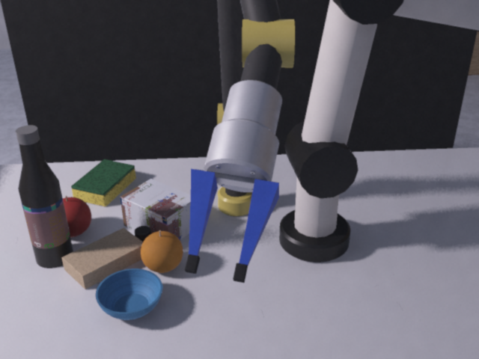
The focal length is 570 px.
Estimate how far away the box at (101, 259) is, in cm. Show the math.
Real size ≈ 12.1 cm
Edge pixels: (70, 275), (140, 240)
Apparent size = √((140 - 70)² + (275 - 240)²) = 78 px
Distance = focal length × real size / apparent size = 570 × 12.1 / 78 = 88.4 cm
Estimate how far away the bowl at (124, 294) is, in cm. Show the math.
Real size ≈ 9.3 cm
Edge pixels: (95, 294), (161, 294)
Apparent size = 161 - 95 = 66 px
Distance = focal length × real size / apparent size = 570 × 9.3 / 66 = 80.3 cm
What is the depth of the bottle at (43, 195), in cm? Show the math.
Real size ≈ 5.9 cm
Edge pixels: (21, 201), (61, 191)
Apparent size = √((61 - 21)² + (201 - 191)²) = 41 px
Distance = focal length × real size / apparent size = 570 × 5.9 / 41 = 82.0 cm
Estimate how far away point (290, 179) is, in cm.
113.8
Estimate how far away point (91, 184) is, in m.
1.07
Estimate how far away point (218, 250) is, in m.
0.94
